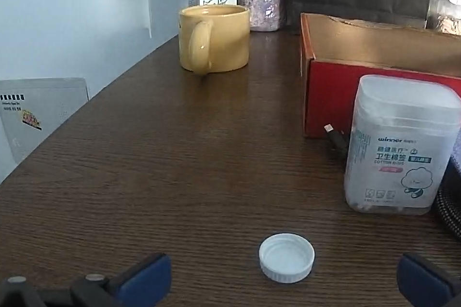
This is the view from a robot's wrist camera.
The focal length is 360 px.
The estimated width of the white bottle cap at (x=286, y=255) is 1.2 inches.
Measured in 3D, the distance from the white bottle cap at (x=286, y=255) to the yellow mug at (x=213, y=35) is 12.4 inches.
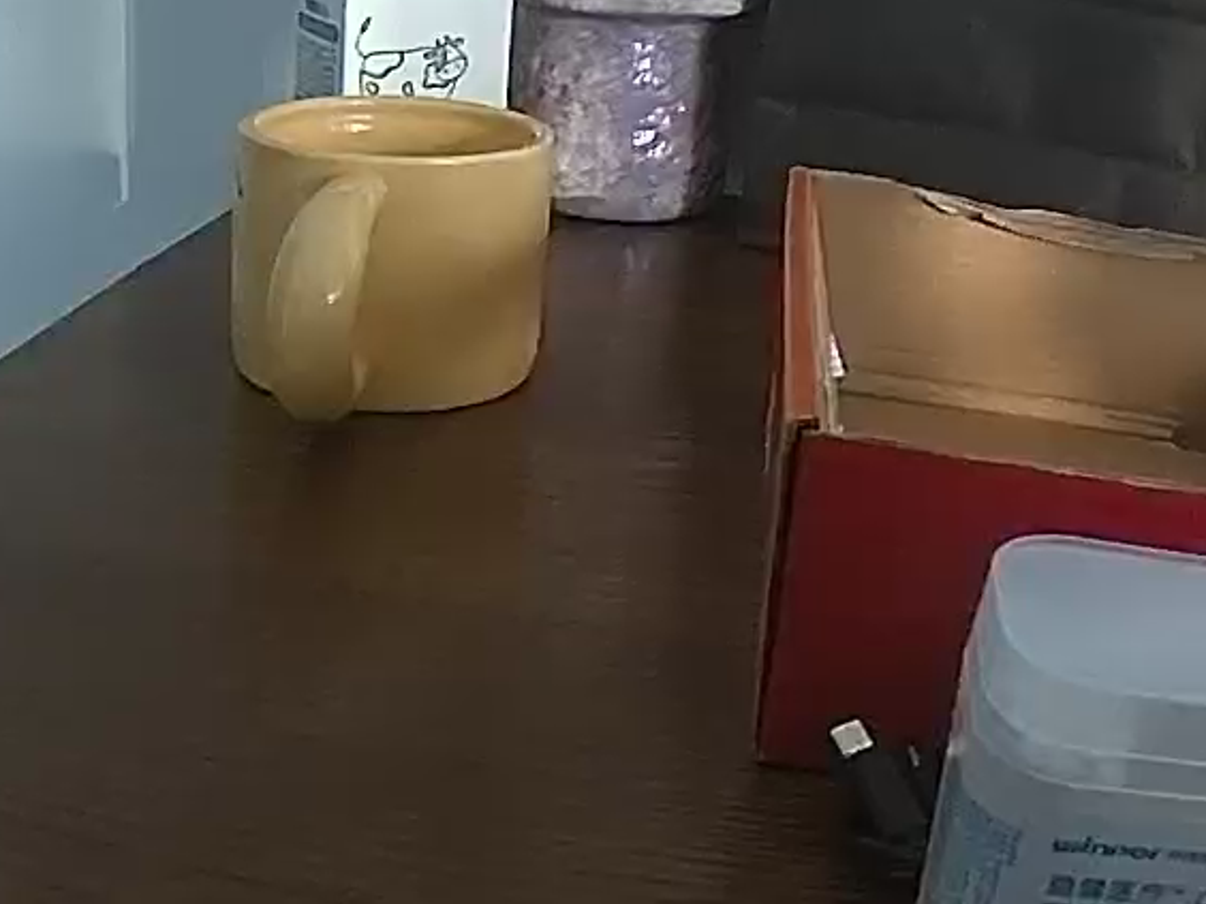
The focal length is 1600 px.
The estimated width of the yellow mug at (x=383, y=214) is 3.6 inches.
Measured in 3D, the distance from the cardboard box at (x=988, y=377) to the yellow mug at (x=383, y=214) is 7.8 inches.
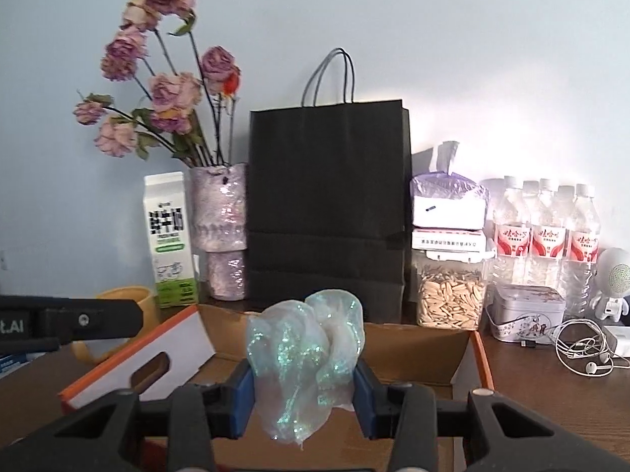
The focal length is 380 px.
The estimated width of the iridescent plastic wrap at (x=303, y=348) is 1.4 inches.
